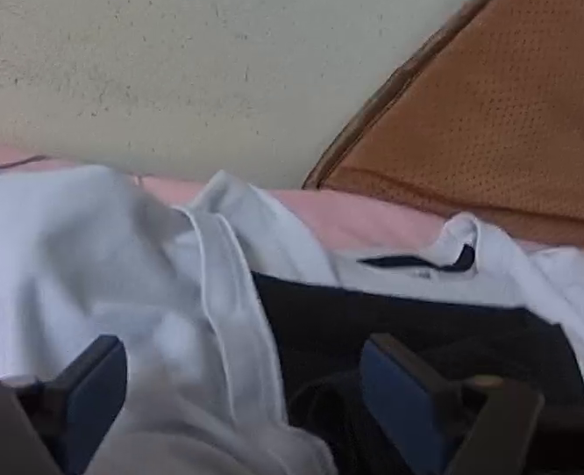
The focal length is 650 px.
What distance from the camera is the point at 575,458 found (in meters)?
0.085

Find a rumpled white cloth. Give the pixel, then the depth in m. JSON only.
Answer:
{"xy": [97, 262], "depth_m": 0.198}

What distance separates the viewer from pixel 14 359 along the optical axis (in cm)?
15.9

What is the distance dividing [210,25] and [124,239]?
5.05 inches

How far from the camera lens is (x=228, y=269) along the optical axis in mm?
230

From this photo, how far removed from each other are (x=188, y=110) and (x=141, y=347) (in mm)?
160

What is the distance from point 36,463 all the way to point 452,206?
0.368 metres

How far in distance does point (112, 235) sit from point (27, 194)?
31mm

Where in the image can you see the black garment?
[413, 323]

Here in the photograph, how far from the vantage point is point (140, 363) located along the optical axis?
179 millimetres

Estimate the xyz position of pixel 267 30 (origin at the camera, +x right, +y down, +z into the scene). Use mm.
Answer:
(-11, -99, 303)

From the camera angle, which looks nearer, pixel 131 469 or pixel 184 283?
pixel 131 469

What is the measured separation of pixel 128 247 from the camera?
20.9 centimetres

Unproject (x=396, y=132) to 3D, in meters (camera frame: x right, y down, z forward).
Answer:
(0.060, -0.059, 0.366)

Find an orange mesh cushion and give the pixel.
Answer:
(527, 104)

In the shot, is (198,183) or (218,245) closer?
(218,245)

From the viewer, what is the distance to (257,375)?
0.198 meters

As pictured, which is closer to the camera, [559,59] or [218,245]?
[218,245]

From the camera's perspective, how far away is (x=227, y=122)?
328mm

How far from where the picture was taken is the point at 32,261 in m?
0.177
